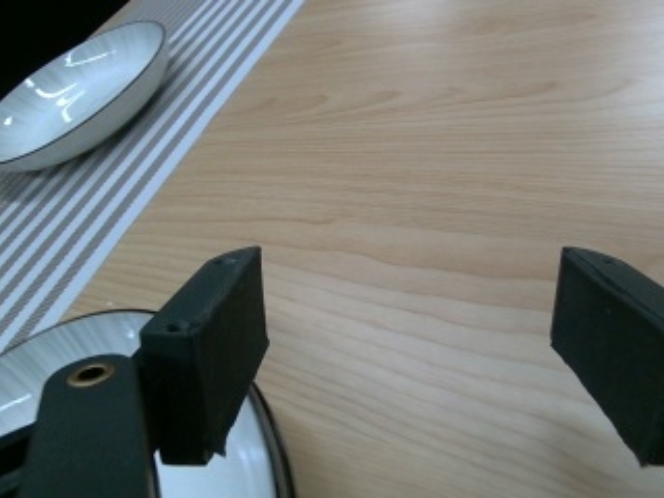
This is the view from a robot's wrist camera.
**Find the distance between the dish located at (69, 88) and the camera.**
44.1 cm.

**How far does the surface at (144, 127) lie from the point of view of this shot?**
35.7 cm.

**Is the surface at (384, 158) further away from the camera than the surface at (237, 28)?**
No.

**what depth is the surface at (609, 44) at**
21.2 cm.

**As seen in the photo, which lies farther from the camera: the surface at (225, 235) or the surface at (617, 469)?**
The surface at (225, 235).

